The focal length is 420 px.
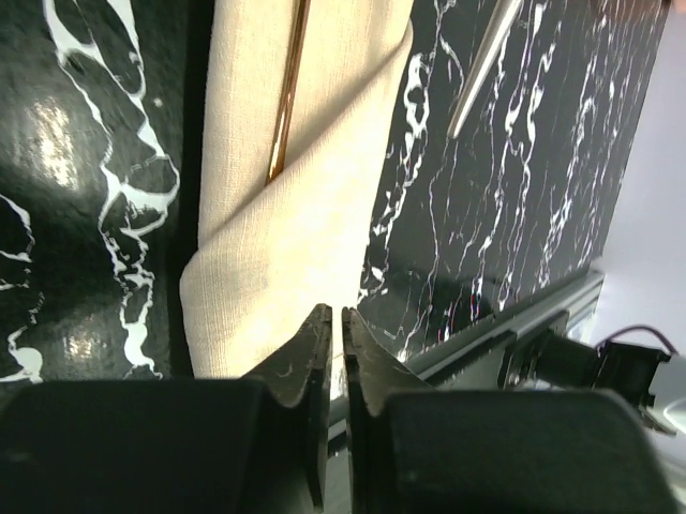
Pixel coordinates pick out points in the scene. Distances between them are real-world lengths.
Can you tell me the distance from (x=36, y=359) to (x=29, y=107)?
0.258ft

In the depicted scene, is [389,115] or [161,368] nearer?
[161,368]

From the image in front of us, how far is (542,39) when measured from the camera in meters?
0.331

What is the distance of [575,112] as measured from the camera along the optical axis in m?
0.425

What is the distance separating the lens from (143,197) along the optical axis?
0.145 meters

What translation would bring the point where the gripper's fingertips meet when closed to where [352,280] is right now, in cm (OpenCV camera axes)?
(0.6, -1.0, 5.7)

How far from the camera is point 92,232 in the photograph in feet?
0.450

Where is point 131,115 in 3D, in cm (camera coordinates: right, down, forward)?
(-7.0, -4.8, 13.6)

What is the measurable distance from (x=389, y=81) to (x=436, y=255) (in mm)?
151

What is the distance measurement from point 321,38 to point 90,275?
0.393 feet

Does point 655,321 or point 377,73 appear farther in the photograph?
point 655,321

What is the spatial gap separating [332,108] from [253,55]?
0.040 meters

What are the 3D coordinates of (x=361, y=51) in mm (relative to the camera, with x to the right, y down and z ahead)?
(7, -86, 171)

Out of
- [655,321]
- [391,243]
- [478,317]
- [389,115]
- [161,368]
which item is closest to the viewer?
[161,368]

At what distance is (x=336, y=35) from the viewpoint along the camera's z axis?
162 mm

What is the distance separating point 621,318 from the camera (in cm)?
74.2

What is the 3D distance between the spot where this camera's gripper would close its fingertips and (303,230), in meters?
0.042

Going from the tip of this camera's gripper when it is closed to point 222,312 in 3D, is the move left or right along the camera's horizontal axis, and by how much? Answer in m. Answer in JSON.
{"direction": "left", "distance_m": 0.044}

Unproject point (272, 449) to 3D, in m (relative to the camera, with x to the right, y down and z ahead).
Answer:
(-0.007, 0.017, 0.039)

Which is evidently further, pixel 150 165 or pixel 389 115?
pixel 389 115

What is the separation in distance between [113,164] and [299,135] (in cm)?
6.8

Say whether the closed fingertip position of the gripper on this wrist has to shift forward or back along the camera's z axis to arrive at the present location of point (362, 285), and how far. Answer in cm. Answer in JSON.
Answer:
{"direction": "forward", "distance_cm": 9.9}

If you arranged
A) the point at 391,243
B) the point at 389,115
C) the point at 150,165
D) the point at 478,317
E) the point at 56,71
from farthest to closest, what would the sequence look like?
the point at 478,317 → the point at 391,243 → the point at 389,115 → the point at 150,165 → the point at 56,71

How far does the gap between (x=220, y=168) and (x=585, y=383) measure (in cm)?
48.7

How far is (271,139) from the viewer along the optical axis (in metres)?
0.158

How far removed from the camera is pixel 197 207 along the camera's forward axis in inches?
6.36

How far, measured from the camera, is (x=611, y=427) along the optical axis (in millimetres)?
32
